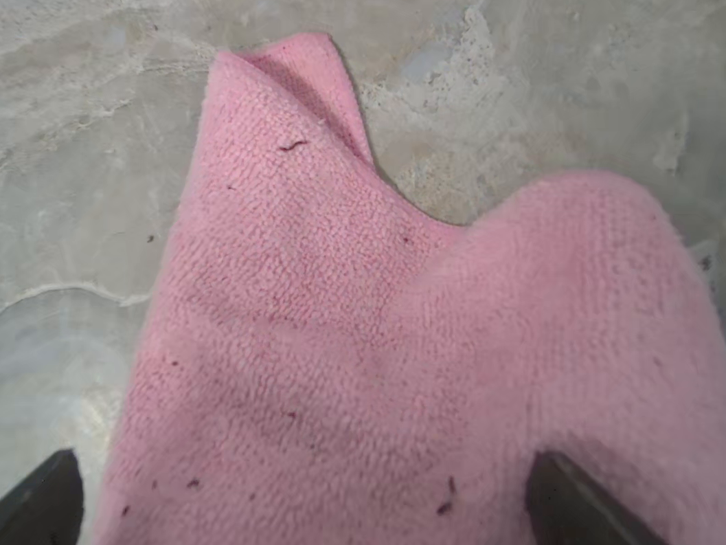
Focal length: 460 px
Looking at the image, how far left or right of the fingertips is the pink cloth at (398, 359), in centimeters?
2.2cm right to line up with the pink cloth at (398, 359).

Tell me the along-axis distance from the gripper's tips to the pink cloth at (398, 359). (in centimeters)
Roughly 3.8cm ahead of the tips.

